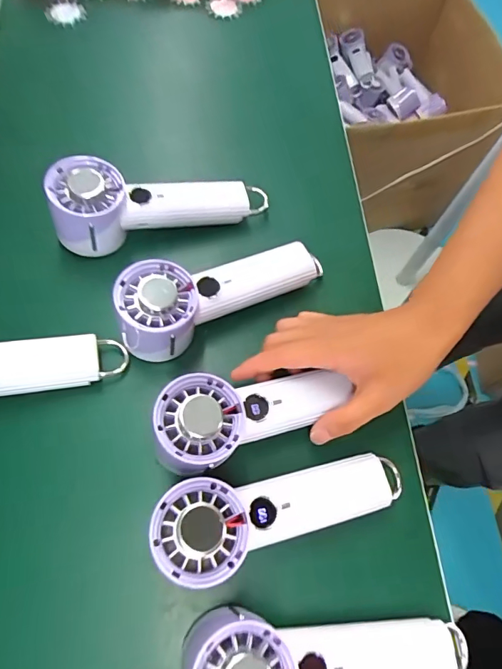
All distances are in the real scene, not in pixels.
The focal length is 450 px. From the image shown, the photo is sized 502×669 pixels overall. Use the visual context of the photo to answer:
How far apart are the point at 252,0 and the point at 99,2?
0.643 ft

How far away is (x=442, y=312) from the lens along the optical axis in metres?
0.331

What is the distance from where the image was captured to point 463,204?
908 mm

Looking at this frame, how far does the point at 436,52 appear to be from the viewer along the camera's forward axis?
134.2 centimetres

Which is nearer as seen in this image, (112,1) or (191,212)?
(191,212)

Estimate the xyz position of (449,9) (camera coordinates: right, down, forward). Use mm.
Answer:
(557, -911, 1272)

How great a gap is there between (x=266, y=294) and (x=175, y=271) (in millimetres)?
83

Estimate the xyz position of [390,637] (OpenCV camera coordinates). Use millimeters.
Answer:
(94, 206, 307)

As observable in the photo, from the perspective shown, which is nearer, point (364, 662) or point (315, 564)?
point (364, 662)

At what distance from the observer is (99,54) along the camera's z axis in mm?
574

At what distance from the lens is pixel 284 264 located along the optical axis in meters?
0.407

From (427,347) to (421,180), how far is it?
0.949 metres

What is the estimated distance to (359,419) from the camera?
0.344 m

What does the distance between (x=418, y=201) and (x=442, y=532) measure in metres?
0.842

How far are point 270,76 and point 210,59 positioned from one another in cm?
9.9

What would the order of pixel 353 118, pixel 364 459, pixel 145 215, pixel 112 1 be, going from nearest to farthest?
1. pixel 364 459
2. pixel 145 215
3. pixel 112 1
4. pixel 353 118

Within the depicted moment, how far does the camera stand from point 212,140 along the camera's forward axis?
2.361 feet

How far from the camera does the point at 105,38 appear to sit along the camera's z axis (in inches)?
22.30

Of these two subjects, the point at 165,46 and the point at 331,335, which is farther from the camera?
the point at 165,46

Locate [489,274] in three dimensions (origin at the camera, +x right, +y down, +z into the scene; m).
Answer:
(0.171, -0.043, 0.325)

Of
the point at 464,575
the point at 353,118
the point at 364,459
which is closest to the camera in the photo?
the point at 364,459

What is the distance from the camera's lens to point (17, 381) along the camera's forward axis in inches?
13.78

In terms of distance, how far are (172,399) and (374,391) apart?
0.147m
